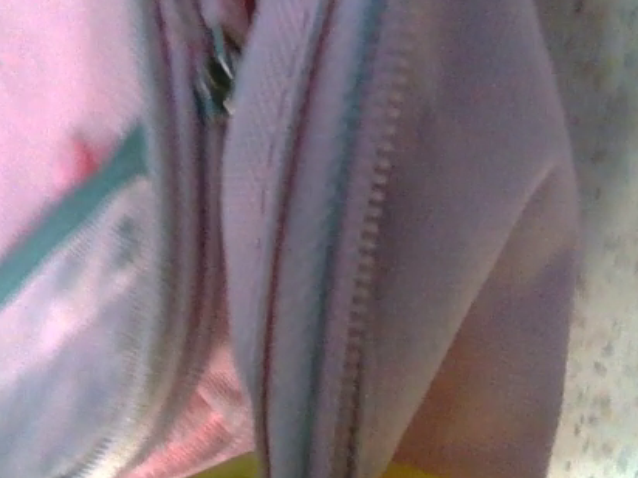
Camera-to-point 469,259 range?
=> 8.9 cm.
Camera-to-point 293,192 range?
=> 7.1 cm.
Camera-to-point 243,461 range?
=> 8.3 cm.
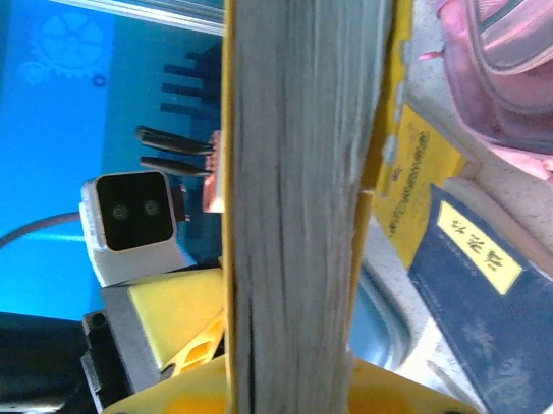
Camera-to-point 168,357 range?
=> 14.1 cm.
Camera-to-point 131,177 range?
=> 21.9 cm.
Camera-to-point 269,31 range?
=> 4.9 cm.
